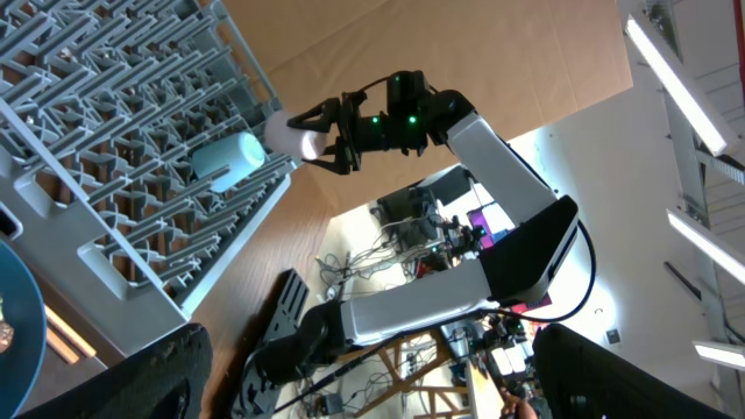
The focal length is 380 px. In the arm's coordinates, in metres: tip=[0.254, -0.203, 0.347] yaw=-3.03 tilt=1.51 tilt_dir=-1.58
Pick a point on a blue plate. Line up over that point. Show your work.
Blue plate: pixel (21, 356)
Where the gripper would land: left of the picture
Error right in the picture ≈ 0.022 m
Error up in the picture ≈ 0.110 m
Picture right, in the arm's axes = (cos(yaw), sin(yaw)) = (cos(-3.03), sin(-3.03)) = (-0.994, -0.111)
Picture up, in the arm's axes = (-sin(yaw), cos(yaw)) = (0.111, -0.994)
Move = error right * picture right + error up * picture up = 0.022 * (-0.994, -0.111) + 0.110 * (0.111, -0.994) = (-0.010, -0.112) m
Goal = tip + move = (0.254, -0.203) + (-0.010, -0.112) = (0.244, -0.315) m
Distance to move = sqrt((-0.010)^2 + (-0.112)^2) = 0.112 m
Lined up before the move (within 0.02 m)? 0.112 >= 0.02, so no
